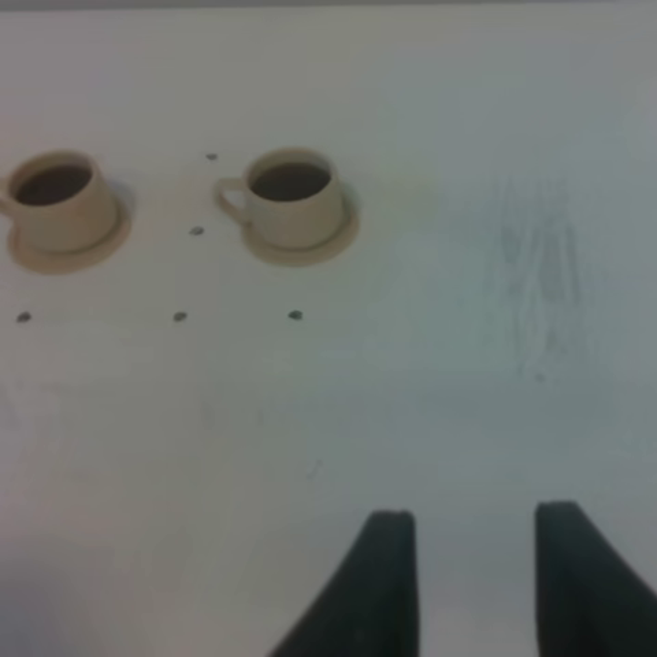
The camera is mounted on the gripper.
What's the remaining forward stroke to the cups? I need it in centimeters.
37 centimetres.
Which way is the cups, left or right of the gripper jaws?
Left.
